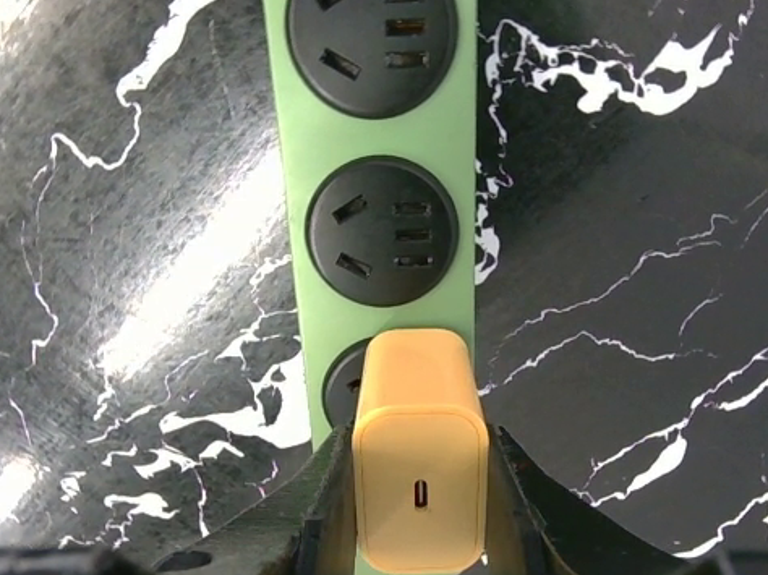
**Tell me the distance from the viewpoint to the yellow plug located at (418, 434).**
12.4 cm

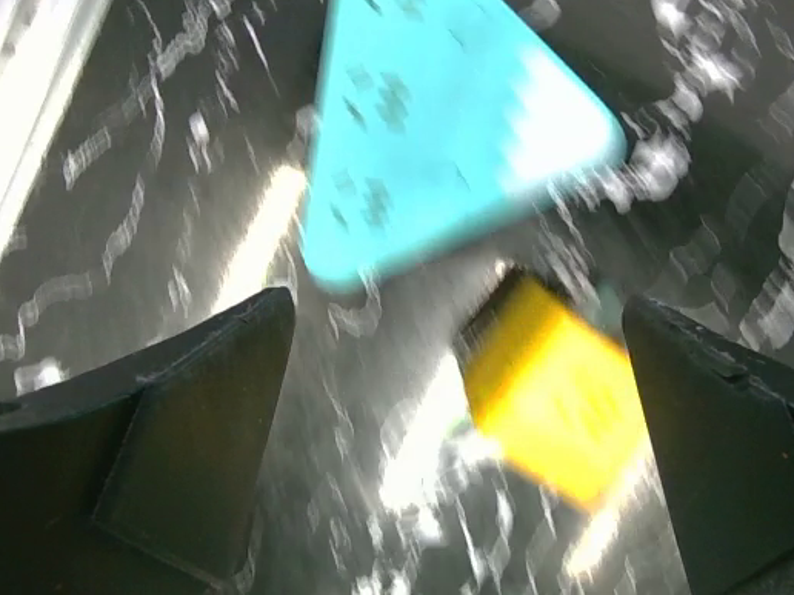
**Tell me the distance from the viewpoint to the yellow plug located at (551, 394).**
23.2 cm

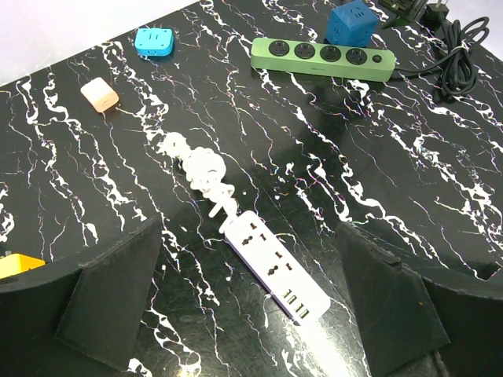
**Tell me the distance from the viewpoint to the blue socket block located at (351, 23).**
51.3 cm

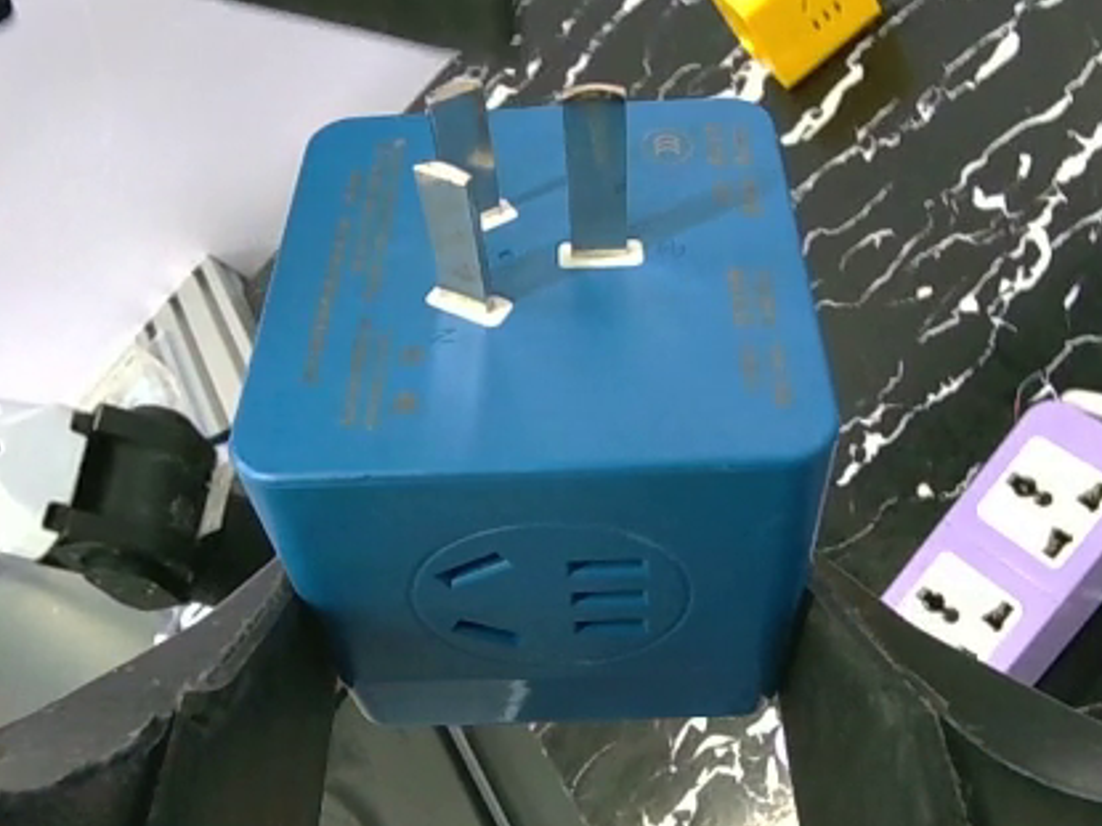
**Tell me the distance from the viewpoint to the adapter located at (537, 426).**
10.0 cm

